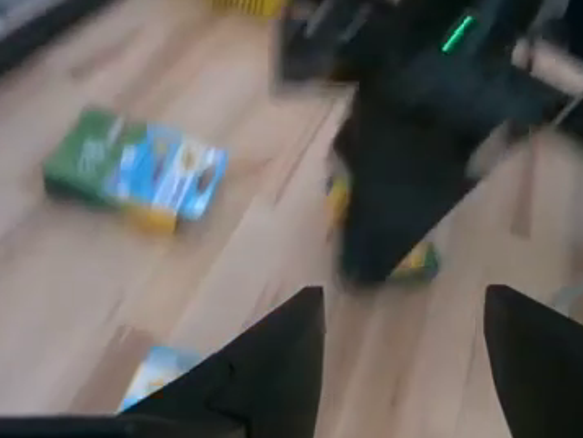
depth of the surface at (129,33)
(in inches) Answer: It's 21.3 inches away.
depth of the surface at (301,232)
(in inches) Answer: It's 17.9 inches away.
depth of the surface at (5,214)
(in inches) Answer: It's 15.7 inches away.
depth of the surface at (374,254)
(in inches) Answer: It's 10.0 inches away.
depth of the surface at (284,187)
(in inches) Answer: It's 18.9 inches away.
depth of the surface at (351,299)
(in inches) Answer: It's 16.8 inches away.
